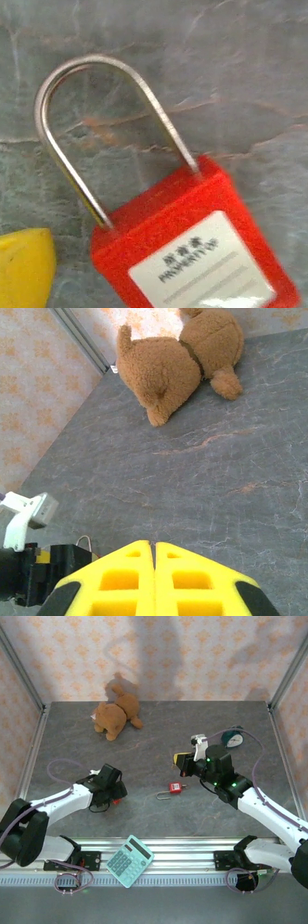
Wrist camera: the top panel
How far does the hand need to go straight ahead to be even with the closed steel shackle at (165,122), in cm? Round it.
Approx. 2 centimetres.
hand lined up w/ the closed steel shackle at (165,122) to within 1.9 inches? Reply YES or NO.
YES.
